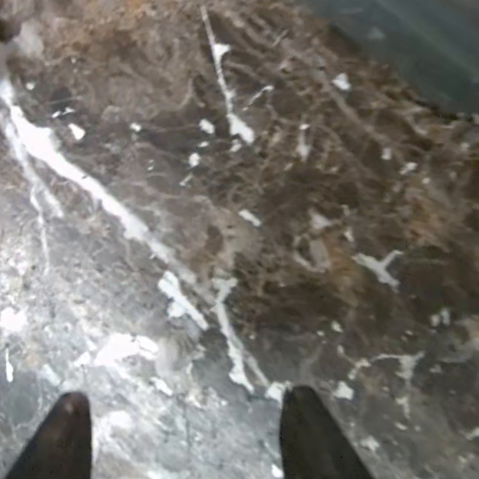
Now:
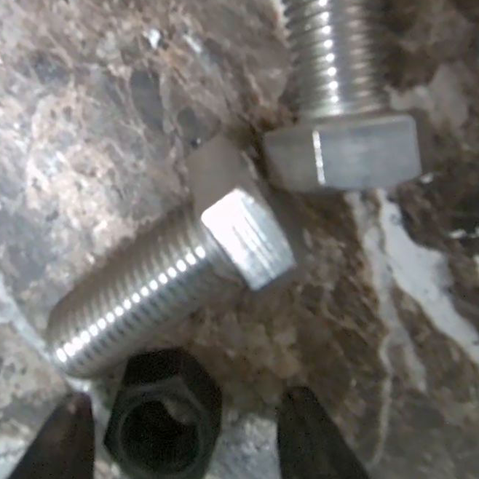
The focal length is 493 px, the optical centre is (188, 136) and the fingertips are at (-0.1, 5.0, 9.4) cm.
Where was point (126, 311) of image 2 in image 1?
out of view
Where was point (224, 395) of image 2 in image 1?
out of view
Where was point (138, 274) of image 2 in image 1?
out of view
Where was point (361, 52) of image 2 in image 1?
out of view
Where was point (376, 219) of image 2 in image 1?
[9, 118]
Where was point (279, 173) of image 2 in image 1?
out of view
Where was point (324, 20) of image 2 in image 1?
out of view
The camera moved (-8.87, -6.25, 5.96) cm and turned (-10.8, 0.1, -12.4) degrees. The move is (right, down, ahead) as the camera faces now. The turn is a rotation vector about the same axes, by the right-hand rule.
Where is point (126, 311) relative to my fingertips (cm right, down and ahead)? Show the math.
Match in image 1: out of view, so can't triangulate
Depth by eye ≈ 8.4 cm
Right of the camera ≈ -1.1 cm
Down from the camera ≈ 2.8 cm
Offset = (right, down, depth) - fingertips = (-1.1, 2.8, 8.4) - (-0.1, 5.0, 9.4) = (-1.0, -2.2, -1.0) cm
Between the fingers? no
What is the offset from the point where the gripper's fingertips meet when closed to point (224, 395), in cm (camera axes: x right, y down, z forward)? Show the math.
Match in image 1: out of view, so can't triangulate
Depth by eye ≈ 10.3 cm
Right of the camera ≈ 0.7 cm
Down from the camera ≈ 5.1 cm
Offset = (right, down, depth) - fingertips = (0.7, 5.1, 10.3) - (-0.1, 5.0, 9.4) = (0.8, 0.1, 0.9) cm
Between the fingers? maybe
